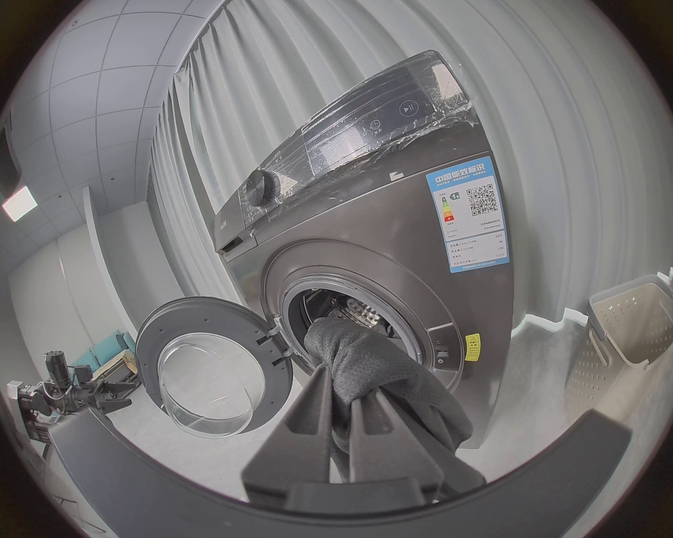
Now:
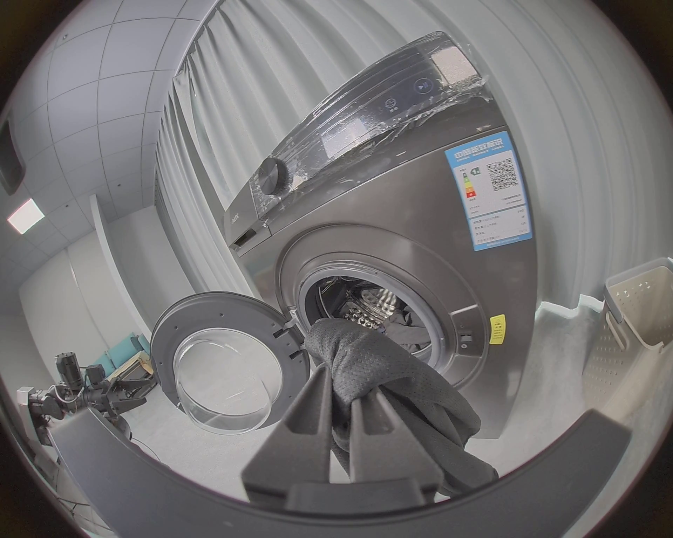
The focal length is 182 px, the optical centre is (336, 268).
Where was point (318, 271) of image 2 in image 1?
[301, 282]
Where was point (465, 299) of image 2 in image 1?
[441, 317]
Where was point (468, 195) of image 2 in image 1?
[446, 219]
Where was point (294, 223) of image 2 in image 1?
[280, 235]
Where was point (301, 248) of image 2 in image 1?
[286, 259]
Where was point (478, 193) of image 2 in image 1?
[456, 218]
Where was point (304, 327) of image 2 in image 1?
[287, 334]
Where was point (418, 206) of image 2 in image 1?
[397, 227]
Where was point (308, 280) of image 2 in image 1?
[291, 291]
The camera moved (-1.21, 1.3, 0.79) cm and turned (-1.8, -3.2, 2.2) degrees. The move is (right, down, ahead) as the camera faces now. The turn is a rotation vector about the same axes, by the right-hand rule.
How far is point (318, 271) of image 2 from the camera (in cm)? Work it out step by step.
Match in image 1: (301, 282)
Lens distortion: small
Without the rotation = (301, 282) rotated by (1.8, 3.2, -2.2) degrees = (312, 277)
Disparity in x = 312 - 318 = -6 px, too small to triangulate
Depth by eye: about 32.3 cm
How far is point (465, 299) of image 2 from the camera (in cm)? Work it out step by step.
Match in image 1: (441, 317)
Lens distortion: too large to triangulate
Depth by eye: about 20.2 cm
